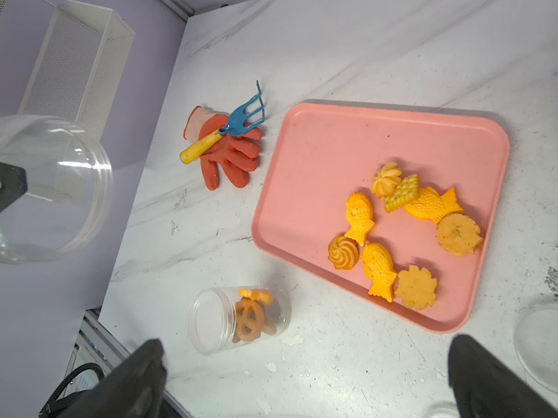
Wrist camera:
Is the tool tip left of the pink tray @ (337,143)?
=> yes
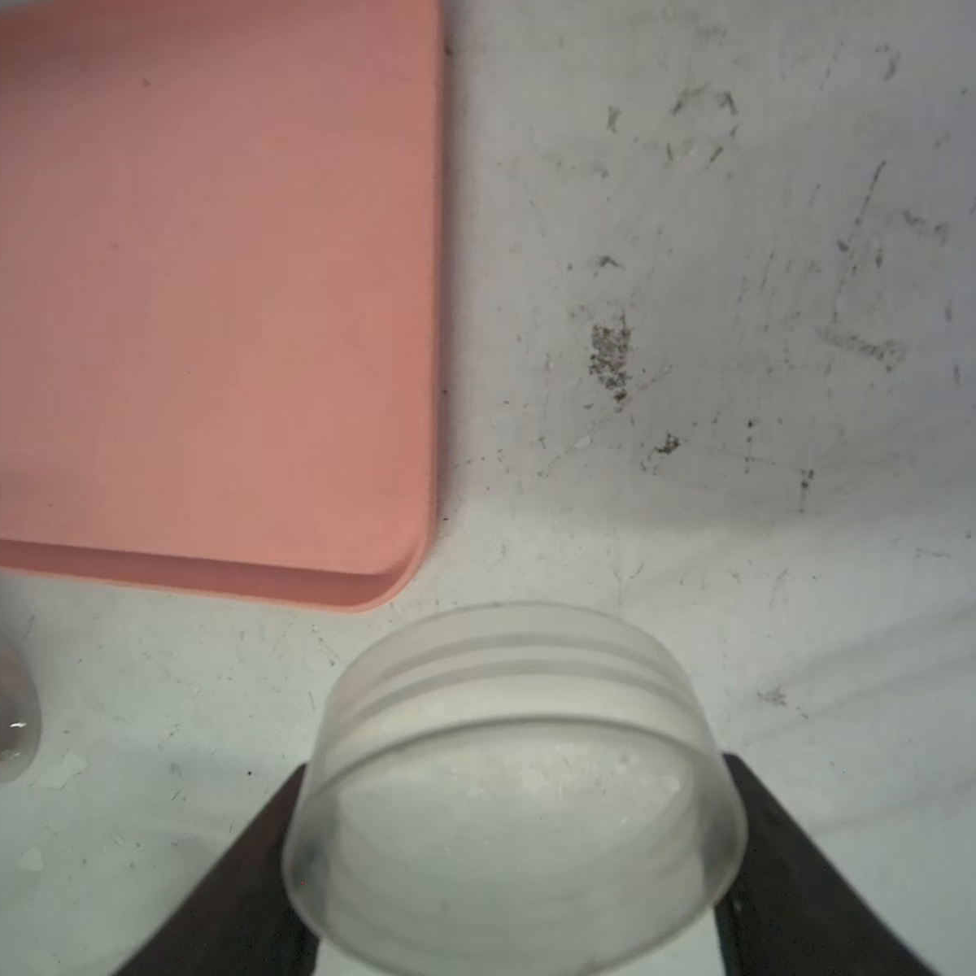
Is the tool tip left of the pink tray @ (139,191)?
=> no
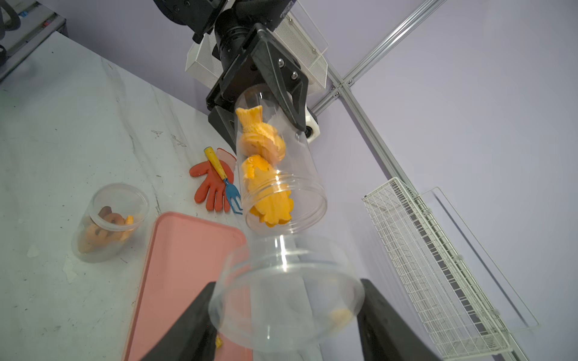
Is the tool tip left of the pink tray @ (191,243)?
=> no
